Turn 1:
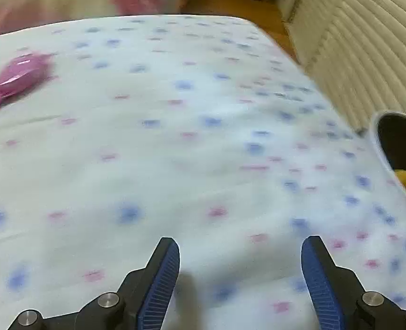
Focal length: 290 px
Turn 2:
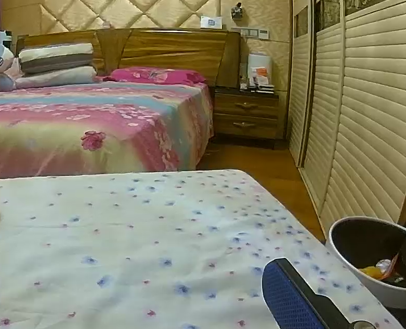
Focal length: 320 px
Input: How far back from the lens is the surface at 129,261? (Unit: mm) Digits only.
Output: 309
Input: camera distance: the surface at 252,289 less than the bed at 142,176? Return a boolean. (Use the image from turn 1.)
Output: true
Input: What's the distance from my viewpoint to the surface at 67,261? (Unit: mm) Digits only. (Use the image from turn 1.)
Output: 133
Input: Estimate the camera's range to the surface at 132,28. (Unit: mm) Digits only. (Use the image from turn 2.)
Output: 2678
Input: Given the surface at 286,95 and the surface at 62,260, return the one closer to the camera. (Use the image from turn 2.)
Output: surface at 62,260
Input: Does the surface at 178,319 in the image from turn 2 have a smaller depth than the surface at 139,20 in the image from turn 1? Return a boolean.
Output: true
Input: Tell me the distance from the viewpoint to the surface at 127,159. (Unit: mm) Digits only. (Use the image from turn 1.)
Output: 181
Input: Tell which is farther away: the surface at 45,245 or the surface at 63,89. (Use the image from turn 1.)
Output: surface at 63,89
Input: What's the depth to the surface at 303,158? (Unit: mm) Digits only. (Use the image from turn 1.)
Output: 205
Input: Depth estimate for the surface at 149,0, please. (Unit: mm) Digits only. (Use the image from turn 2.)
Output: 2643
